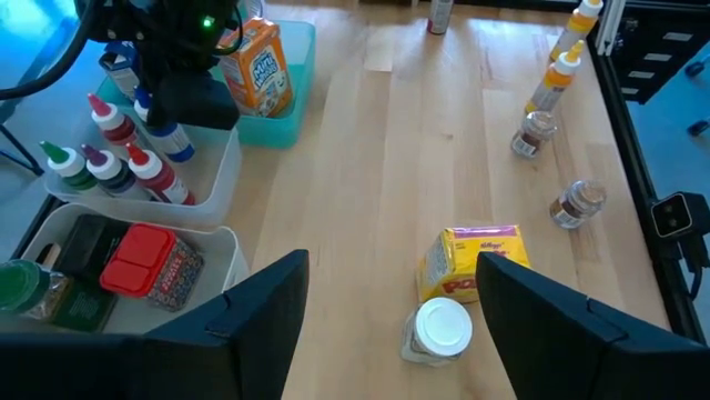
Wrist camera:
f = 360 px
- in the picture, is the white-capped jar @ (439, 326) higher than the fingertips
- no
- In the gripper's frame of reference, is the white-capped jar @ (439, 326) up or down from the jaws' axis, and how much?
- 0.132 m down
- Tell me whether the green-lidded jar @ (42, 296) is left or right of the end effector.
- left
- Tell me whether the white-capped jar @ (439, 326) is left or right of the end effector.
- right
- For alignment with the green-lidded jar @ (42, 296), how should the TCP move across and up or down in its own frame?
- 0.275 m left, then 0.119 m down
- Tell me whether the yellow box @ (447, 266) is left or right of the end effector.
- right
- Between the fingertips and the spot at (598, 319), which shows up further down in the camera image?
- the spot at (598, 319)
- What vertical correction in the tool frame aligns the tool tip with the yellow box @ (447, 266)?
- 0.094 m down
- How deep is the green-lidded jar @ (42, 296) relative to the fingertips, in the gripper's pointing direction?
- 0.155 m
